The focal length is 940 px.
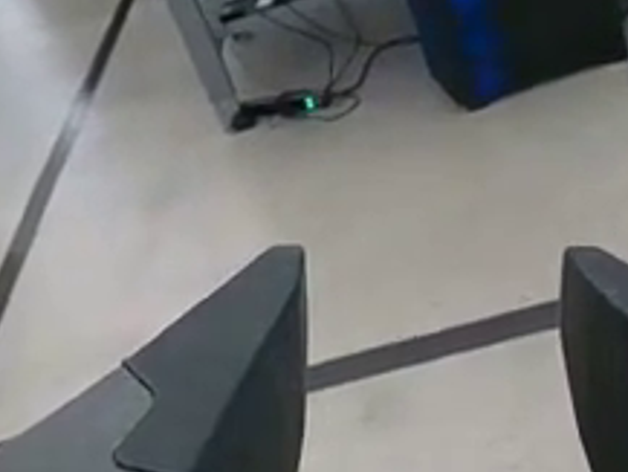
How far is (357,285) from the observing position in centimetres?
196.8

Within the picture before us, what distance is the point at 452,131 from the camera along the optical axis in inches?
90.01

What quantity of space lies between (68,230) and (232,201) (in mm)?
492

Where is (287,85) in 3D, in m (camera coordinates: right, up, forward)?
(-0.074, 0.439, 2.698)

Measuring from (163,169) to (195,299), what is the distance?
2.048 feet

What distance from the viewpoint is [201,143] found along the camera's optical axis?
2.663m

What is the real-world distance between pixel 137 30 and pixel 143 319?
66.73 inches

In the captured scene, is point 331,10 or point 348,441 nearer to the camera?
point 348,441

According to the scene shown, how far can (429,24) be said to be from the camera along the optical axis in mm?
2242

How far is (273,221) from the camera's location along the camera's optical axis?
2.250 m

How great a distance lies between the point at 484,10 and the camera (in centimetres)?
216.0

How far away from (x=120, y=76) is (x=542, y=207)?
5.823ft

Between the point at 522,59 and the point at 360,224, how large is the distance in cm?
58.6

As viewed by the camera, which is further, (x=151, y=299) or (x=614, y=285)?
(x=151, y=299)

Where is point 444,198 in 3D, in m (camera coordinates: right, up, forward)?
(0.292, 0.087, 2.091)

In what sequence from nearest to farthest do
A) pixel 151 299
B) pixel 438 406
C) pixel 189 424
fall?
pixel 189 424 → pixel 438 406 → pixel 151 299

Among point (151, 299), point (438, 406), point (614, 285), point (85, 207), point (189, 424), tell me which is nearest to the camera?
point (189, 424)

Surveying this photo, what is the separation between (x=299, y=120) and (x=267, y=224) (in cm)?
44.8

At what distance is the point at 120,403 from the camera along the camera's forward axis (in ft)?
0.234

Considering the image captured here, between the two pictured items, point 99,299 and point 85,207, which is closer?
point 99,299

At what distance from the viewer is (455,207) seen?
6.761 feet

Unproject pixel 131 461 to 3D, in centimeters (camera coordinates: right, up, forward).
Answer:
(-1.2, -1.4, 6.3)

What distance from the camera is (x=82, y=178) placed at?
2752 mm
